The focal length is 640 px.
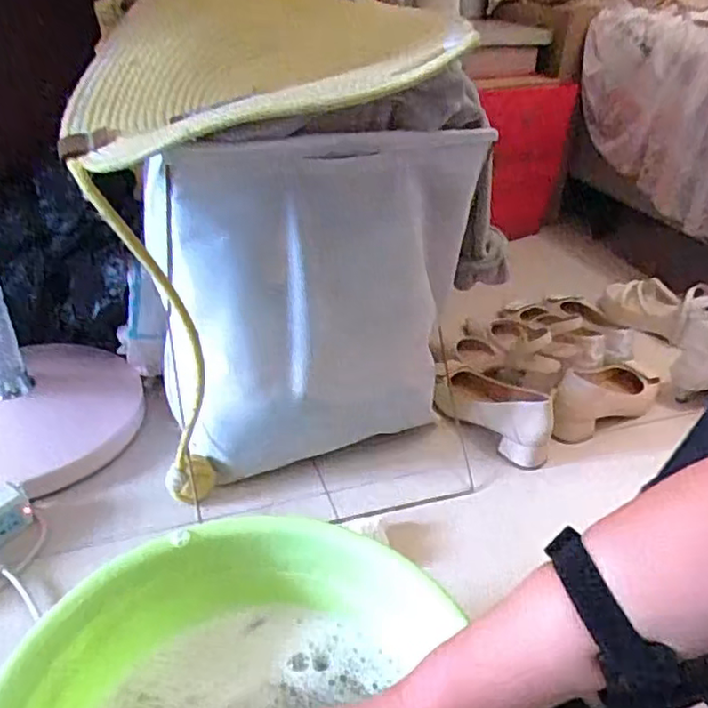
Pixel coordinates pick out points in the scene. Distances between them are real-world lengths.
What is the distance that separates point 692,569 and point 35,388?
0.798 metres

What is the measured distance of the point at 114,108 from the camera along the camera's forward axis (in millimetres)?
609

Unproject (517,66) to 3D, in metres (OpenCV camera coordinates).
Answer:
(0.348, -0.614, 1.363)

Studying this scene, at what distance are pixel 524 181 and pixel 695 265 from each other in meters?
0.426

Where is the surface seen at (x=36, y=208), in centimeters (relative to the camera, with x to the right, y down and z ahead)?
(-43.3, -19.9, 87.3)

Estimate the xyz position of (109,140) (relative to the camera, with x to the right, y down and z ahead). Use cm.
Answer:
(-21.6, -18.9, 56.5)

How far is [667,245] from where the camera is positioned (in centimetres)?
142.2

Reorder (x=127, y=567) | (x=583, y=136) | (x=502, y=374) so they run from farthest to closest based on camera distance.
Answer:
(x=583, y=136) > (x=502, y=374) > (x=127, y=567)

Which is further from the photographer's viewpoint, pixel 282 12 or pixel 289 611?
pixel 282 12

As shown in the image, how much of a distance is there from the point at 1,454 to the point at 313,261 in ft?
1.572

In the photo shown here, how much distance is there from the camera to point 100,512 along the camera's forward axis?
2.518ft

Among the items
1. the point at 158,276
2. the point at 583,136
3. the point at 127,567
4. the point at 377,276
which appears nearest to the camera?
the point at 127,567

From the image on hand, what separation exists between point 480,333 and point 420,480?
0.354 metres

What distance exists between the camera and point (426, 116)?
2.044 feet

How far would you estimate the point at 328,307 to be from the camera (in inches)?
26.79

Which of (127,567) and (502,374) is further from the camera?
(502,374)

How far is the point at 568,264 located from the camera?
152.6 cm

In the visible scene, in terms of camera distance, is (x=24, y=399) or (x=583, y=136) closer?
(x=24, y=399)

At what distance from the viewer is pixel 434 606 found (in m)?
0.540

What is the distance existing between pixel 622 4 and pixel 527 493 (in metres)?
1.076

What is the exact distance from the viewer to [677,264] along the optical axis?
144.0 centimetres

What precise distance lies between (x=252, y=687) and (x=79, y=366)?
0.586 meters

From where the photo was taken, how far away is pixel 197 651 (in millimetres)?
559
